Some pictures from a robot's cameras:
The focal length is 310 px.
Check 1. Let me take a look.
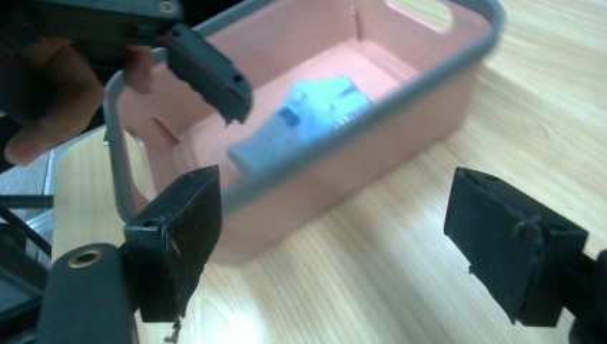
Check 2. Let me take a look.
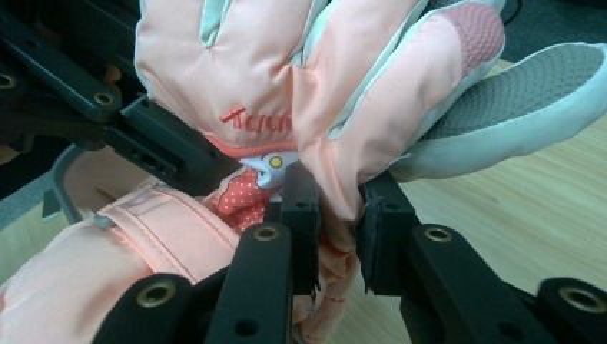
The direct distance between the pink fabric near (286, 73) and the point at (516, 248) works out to 268 millimetres.
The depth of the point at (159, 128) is 90 millimetres.
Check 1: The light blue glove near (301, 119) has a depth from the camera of 293 millimetres.
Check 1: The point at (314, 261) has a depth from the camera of 223 millimetres.
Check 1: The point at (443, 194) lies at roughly 228 millimetres from the camera.
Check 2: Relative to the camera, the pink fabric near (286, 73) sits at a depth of 82 millimetres.
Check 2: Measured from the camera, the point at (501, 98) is 79 millimetres away.
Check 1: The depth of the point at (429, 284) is 196 millimetres.
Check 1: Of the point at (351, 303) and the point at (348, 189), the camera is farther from the point at (348, 189).
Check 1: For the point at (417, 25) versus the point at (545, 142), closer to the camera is the point at (545, 142).
